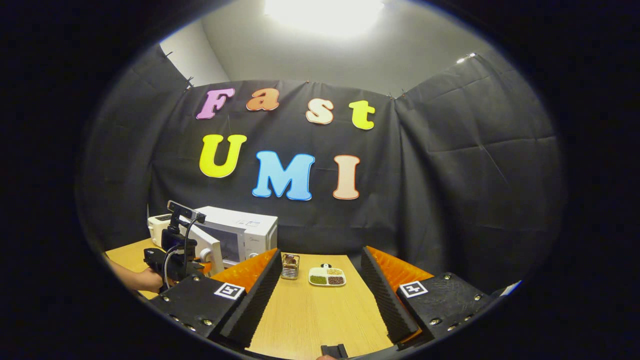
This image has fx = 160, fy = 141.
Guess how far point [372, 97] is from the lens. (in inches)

It's roughly 42.9 inches from the lens.

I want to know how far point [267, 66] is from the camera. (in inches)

Looks like 70.5 inches.

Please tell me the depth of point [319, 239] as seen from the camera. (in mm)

898 millimetres, roughly.

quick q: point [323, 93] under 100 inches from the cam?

Yes.

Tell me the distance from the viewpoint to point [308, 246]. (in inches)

The camera is 34.7 inches from point [308, 246].

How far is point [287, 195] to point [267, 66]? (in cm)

Estimated: 244.7 centimetres.

